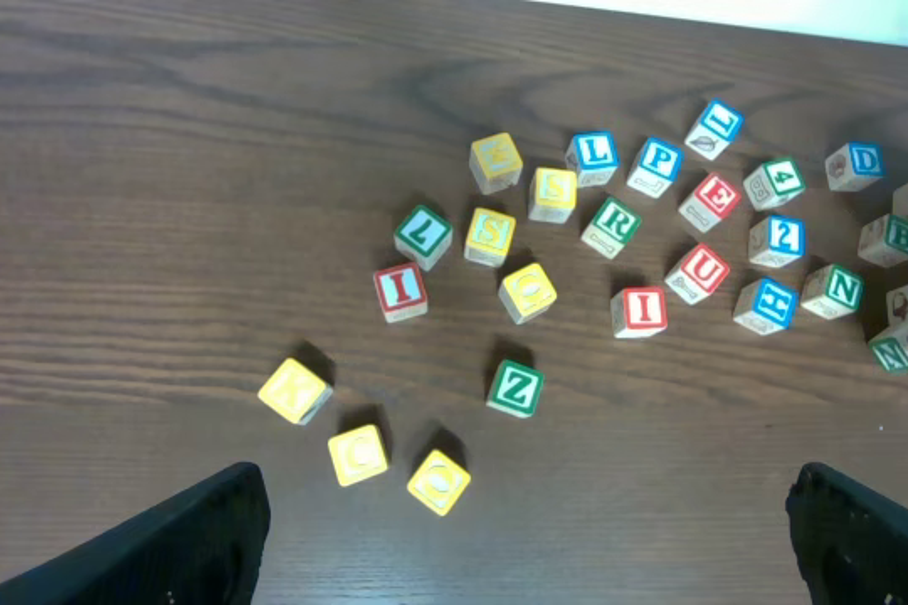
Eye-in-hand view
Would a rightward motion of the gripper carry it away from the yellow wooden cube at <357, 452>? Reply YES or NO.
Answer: YES.
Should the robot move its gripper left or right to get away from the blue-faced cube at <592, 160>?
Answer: Left.
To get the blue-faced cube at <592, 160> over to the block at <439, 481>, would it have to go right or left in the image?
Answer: Left.
